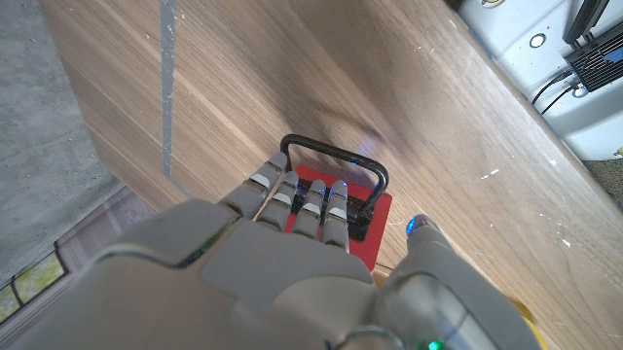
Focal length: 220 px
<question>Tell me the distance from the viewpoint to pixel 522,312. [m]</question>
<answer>0.237 metres.</answer>
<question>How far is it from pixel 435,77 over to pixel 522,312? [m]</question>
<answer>0.260 metres.</answer>
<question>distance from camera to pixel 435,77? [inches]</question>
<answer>5.9 inches.</answer>
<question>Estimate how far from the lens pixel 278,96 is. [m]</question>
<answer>0.216 metres.</answer>
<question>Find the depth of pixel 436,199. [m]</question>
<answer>0.205 metres.</answer>
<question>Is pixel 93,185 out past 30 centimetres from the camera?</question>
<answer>Yes.</answer>
